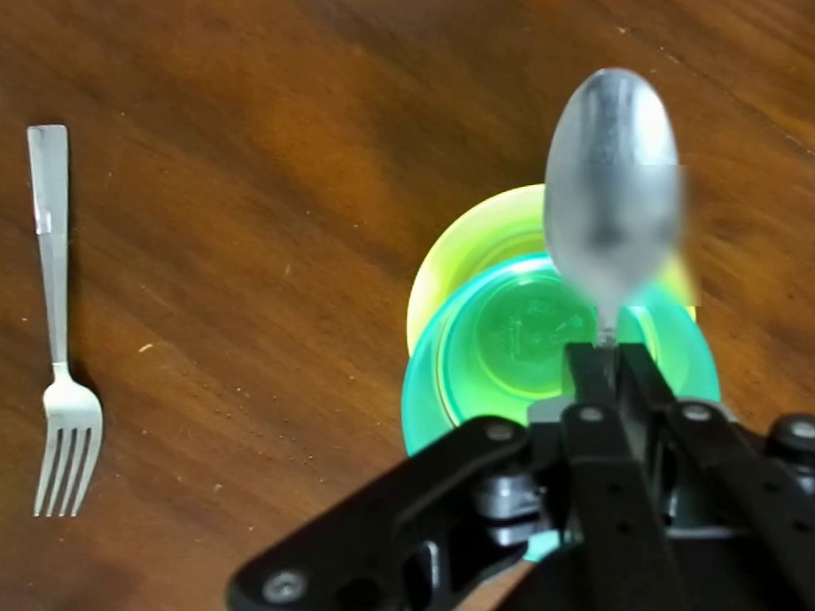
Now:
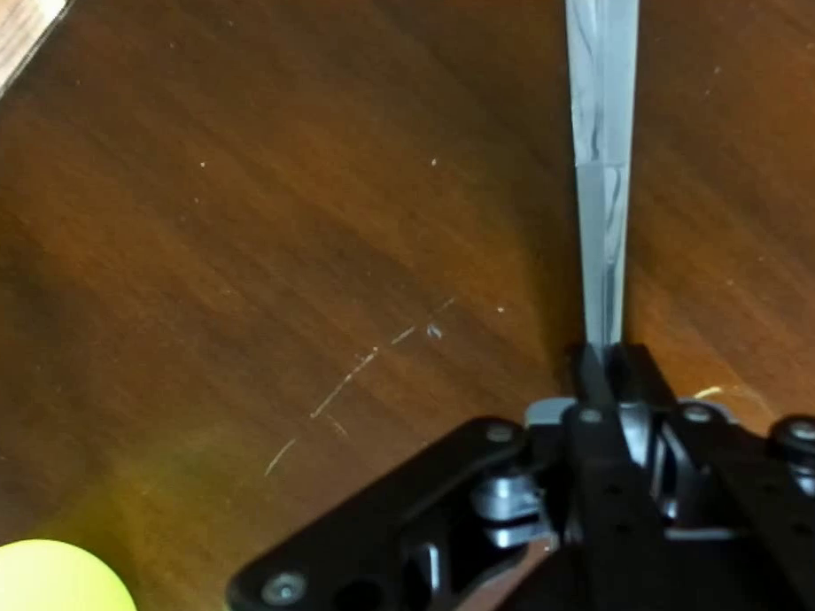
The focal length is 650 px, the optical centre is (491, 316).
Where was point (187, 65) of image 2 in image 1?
out of view
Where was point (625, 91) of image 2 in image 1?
[57, 193]
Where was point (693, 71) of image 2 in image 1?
[96, 176]
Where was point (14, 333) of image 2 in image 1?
out of view
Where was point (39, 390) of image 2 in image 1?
out of view
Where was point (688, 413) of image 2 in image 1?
on the gripper
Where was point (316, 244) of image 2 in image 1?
out of view
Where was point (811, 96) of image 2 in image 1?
[159, 181]
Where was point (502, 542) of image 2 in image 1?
moved
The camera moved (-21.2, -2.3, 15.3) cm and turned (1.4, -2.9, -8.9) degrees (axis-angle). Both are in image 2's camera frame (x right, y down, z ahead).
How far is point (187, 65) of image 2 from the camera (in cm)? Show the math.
Match in image 1: out of view, so can't triangulate
Depth by eye ≈ 17.7 cm
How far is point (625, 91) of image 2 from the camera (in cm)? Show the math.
Match in image 1: (57, 193)
Lens distortion: small
Without the rotation = (57, 193) rotated by (-1.4, 2.9, 8.9) degrees = (127, 152)
Parallax in x = 127 - 625 = -498 px
Pixels from centre = 127 - 491 = -364 px
Depth = (focal length × move right - pixels from centre × move ahead) / parallax = (650 × (-21.2) - (-364) × 15.3) / (-498) = (-13780 - (-5569.2)) / (-498) = -8210.8 / (-498) = 16.5 cm
